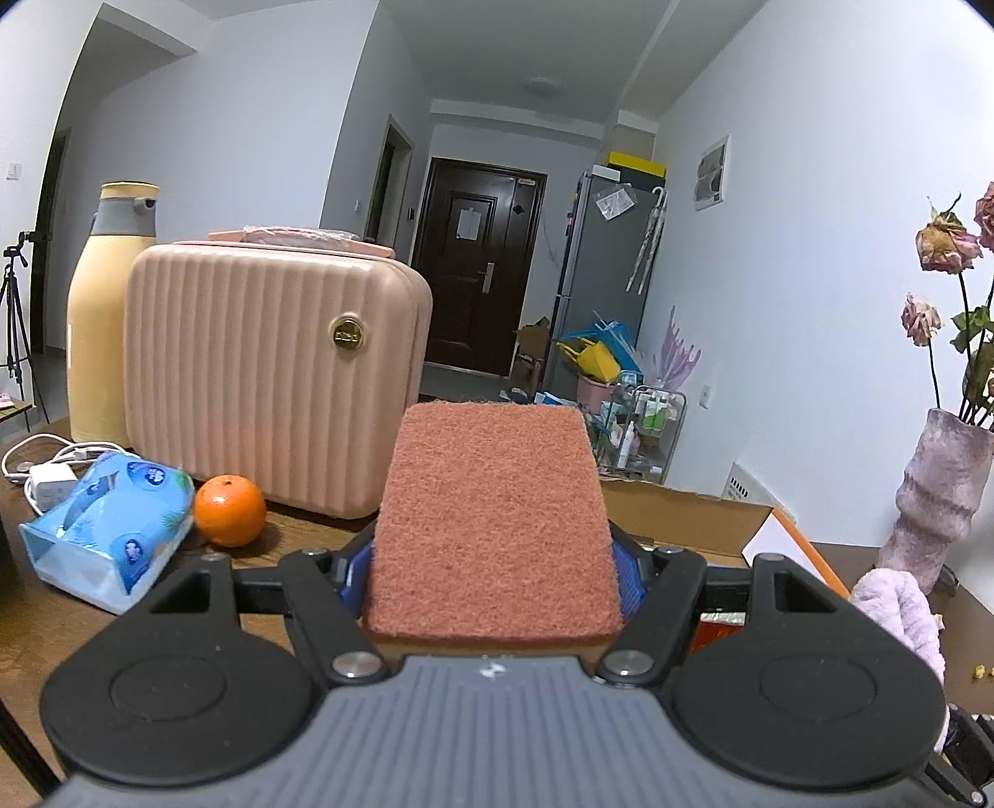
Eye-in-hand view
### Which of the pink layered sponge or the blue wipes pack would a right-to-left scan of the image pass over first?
the pink layered sponge

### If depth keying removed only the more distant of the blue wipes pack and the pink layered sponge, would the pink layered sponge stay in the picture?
yes

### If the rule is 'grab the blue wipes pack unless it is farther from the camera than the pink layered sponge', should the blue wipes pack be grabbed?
no

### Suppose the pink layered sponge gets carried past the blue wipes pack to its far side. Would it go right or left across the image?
left

